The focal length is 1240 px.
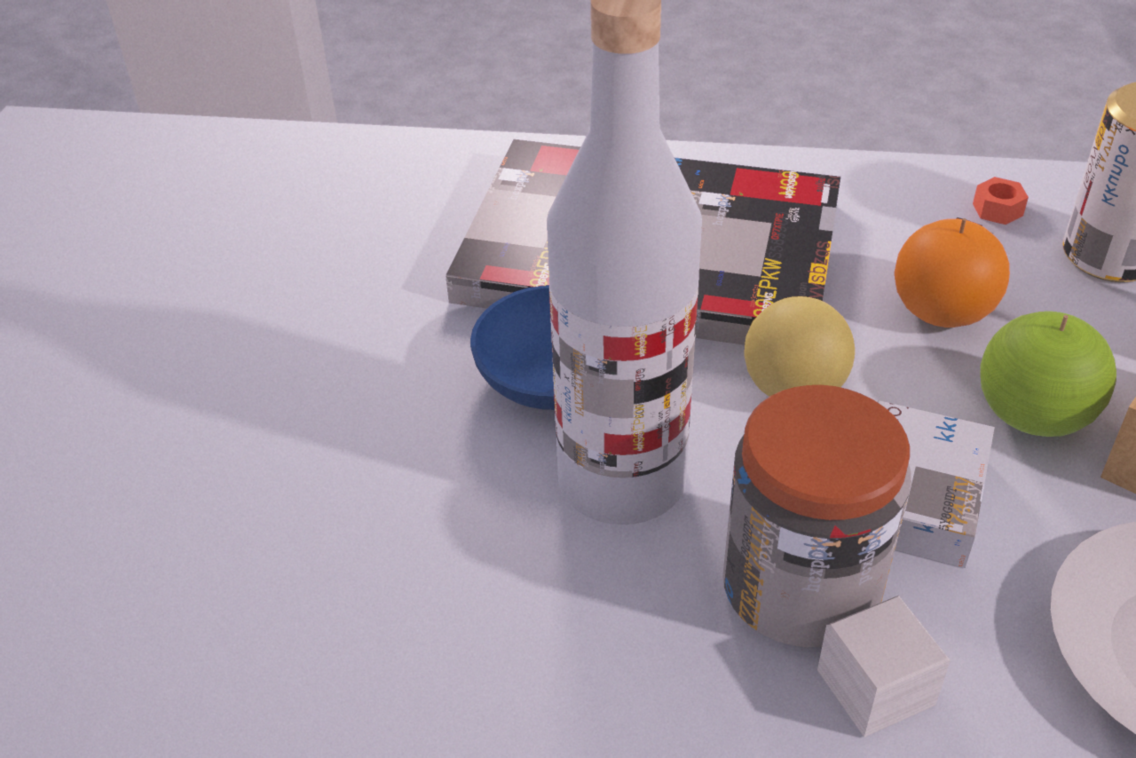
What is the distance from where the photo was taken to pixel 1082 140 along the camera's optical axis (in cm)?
266.0

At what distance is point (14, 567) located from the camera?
695 millimetres

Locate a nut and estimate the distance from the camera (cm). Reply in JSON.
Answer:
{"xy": [1000, 201], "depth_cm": 89.3}

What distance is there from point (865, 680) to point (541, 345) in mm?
322

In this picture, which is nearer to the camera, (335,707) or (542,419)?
(335,707)

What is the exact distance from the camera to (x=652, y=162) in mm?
565

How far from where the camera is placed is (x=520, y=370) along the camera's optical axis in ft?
2.611

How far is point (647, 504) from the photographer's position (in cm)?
69.8

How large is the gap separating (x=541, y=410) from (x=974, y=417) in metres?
0.266

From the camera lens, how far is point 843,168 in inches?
37.71

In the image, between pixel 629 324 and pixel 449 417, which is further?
pixel 449 417

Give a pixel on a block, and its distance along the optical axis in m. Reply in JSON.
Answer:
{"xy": [882, 665], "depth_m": 0.587}

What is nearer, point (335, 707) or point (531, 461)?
point (335, 707)

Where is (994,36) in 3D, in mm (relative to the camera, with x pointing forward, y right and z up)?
(2992, 1029, 825)

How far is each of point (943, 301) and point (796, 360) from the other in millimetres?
124

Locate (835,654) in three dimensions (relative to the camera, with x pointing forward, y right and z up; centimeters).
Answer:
(60.6, 13.1, -13.5)

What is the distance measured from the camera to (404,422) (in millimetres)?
770

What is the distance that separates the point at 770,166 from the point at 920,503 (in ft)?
1.214

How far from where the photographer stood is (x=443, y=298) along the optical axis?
856 mm
